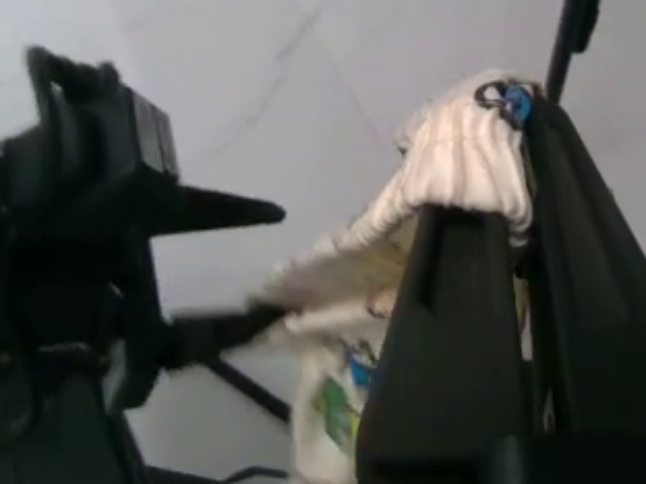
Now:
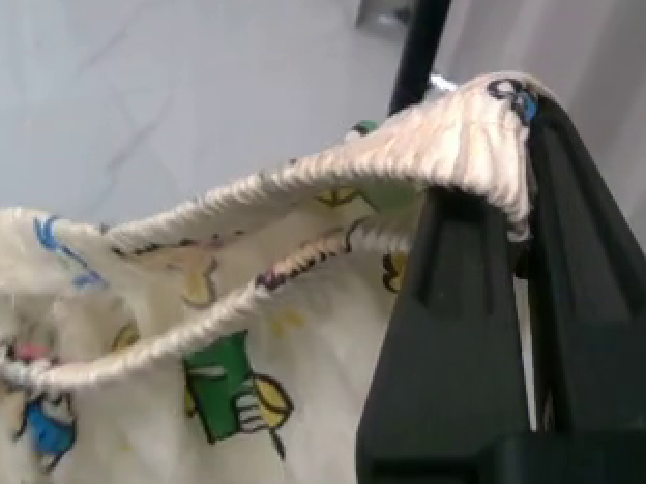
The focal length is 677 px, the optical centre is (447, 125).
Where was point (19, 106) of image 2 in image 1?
out of view
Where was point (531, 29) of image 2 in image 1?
out of view
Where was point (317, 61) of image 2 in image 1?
out of view
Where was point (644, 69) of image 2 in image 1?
out of view
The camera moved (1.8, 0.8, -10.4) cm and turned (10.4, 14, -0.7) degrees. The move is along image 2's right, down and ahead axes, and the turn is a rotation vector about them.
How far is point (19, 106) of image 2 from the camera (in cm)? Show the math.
Match in image 1: out of view, so can't triangulate
Depth: about 144.3 cm
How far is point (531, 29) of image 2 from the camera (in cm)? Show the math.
Match in image 1: out of view, so can't triangulate
Depth: about 160.4 cm
